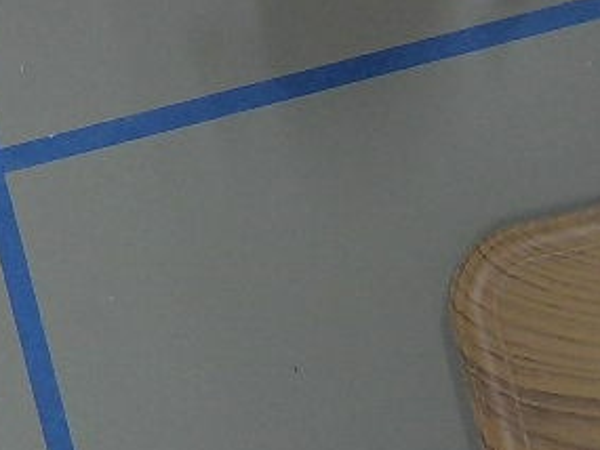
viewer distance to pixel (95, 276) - 0.384 m
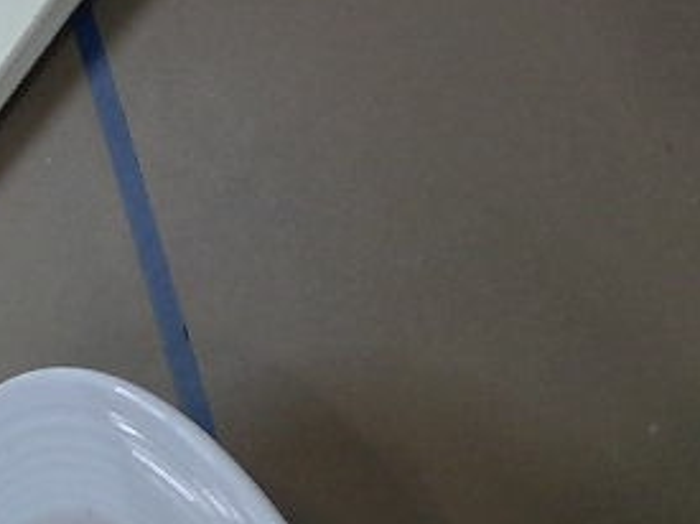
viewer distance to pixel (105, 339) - 0.287 m
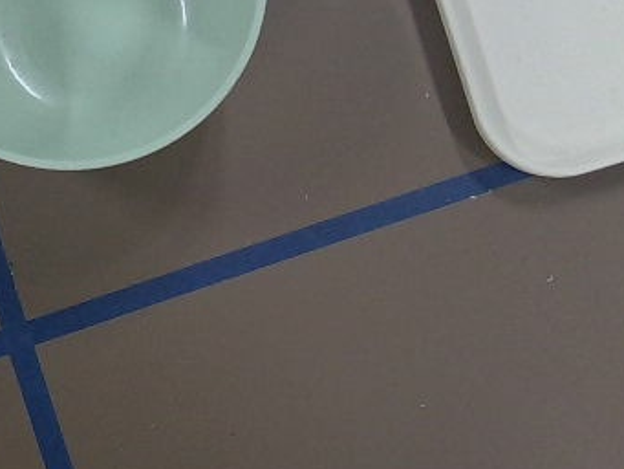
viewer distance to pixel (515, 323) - 0.348 m
